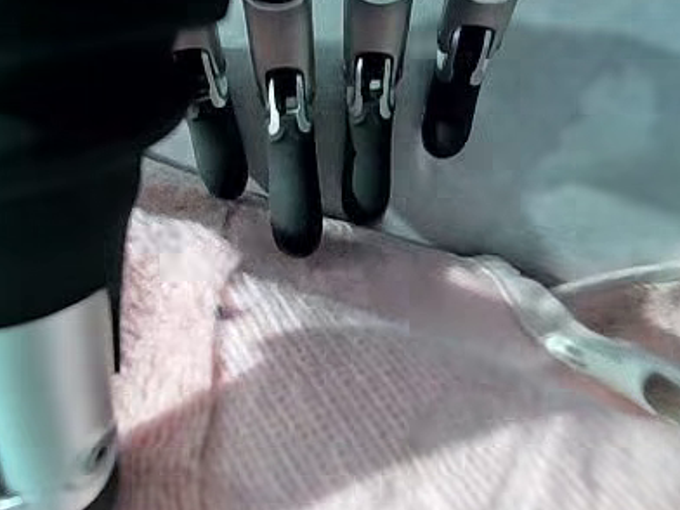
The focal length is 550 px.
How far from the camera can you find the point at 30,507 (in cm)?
8.0

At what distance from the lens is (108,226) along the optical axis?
68 mm

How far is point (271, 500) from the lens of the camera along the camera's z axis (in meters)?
0.096

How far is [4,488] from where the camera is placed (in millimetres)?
75

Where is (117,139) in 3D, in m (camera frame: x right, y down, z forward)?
(-0.025, -0.013, 0.061)

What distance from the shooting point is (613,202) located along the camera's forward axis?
17.8cm

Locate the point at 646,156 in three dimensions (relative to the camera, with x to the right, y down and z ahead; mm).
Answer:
(93, -30, 170)

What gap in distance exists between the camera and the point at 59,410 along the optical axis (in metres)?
0.073

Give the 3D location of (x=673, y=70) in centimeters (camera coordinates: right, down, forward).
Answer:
(9.3, -5.2, 15.5)

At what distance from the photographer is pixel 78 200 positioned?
62 millimetres

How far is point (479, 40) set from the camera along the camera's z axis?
0.428 feet

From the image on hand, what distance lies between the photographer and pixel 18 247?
60mm
